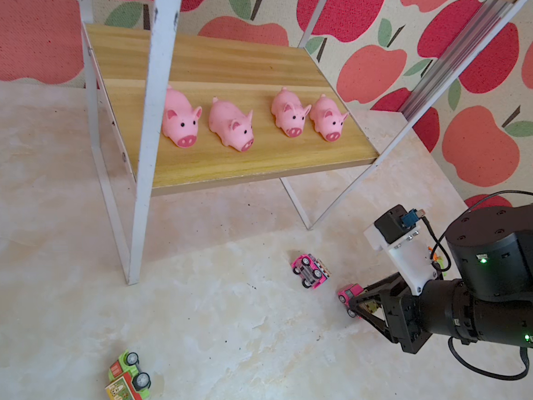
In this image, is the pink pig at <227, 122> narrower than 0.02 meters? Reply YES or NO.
NO.

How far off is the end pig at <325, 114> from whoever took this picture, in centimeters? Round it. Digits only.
34

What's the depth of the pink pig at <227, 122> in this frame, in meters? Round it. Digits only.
0.28

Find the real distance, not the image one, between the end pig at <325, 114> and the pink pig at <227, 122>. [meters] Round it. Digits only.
0.12

